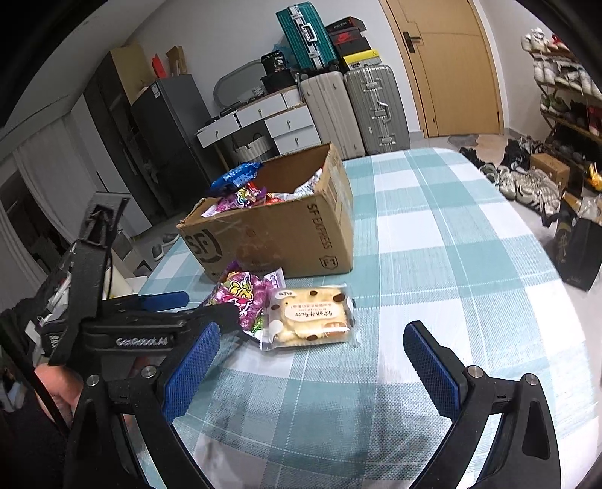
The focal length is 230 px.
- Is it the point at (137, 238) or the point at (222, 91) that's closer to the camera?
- The point at (222, 91) is closest.
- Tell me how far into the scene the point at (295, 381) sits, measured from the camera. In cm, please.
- Somewhere near 18.8 centimeters.
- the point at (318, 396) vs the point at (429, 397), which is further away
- The point at (318, 396) lies farther out.
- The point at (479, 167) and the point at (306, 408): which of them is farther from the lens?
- Looks like the point at (479, 167).
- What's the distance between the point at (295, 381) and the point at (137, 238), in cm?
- Roughly 375.5 centimeters.
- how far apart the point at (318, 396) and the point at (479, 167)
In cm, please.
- Estimated: 147.5 centimeters.
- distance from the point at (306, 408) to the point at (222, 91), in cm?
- About 262.2 centimeters.
